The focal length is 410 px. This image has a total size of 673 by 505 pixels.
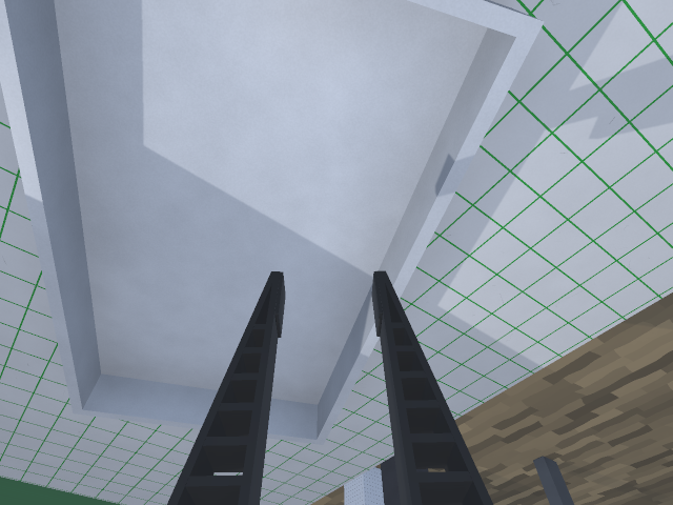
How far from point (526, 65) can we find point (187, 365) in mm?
269

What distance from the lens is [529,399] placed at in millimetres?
1460

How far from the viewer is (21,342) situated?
0.899 feet

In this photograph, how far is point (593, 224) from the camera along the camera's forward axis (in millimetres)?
220

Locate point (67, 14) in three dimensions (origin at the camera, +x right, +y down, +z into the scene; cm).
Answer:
(-10.1, -9.0, 15.3)

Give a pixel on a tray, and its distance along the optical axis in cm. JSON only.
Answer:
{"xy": [240, 180], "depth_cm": 19.7}

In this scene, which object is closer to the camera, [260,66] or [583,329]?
[260,66]

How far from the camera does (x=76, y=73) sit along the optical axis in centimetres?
16.6

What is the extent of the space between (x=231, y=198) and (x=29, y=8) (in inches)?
3.95

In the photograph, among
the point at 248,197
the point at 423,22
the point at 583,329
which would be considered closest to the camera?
the point at 423,22

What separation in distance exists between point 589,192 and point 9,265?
12.57 inches

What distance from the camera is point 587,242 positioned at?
0.745ft

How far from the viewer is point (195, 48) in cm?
16.1

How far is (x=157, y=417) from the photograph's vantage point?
0.915 ft

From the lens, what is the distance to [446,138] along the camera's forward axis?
0.576ft

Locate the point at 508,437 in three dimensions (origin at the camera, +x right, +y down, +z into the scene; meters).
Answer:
(0.688, 0.739, 1.626)

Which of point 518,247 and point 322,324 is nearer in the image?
point 518,247

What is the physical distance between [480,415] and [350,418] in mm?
1378
